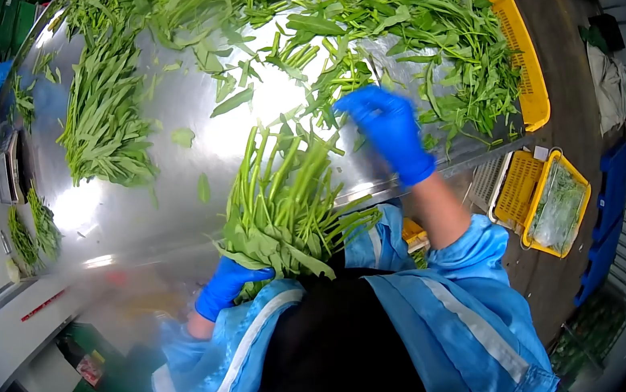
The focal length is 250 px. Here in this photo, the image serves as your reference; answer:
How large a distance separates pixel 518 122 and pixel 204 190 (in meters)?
0.784

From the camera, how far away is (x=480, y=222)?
28.9cm

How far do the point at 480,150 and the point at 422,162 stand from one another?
12.79 inches

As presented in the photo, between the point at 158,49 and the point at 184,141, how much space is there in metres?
0.244

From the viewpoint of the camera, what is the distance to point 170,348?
29.0cm

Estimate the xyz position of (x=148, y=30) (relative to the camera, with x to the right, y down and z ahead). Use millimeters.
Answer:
(-399, -395, 400)

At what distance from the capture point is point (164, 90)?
0.449 m

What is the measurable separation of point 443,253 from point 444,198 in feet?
0.257

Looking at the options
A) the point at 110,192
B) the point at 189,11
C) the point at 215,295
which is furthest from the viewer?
the point at 110,192

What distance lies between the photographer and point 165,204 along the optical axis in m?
0.517

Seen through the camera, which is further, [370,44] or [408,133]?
[370,44]

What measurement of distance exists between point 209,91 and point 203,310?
1.355 feet

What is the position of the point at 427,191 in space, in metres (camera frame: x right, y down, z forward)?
(0.145, -0.004, 0.290)

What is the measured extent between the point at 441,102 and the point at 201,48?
525mm

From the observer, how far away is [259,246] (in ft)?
0.985

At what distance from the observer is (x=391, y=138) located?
0.280 m

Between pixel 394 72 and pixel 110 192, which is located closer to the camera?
pixel 394 72

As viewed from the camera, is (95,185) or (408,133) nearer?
(408,133)

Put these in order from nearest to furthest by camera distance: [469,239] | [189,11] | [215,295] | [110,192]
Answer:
1. [469,239]
2. [215,295]
3. [189,11]
4. [110,192]

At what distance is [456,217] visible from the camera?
28.2 cm

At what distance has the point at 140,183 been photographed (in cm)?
49.4

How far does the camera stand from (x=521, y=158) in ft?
2.831

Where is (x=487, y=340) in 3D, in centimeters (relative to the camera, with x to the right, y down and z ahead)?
(14.6, 12.4, 14.2)
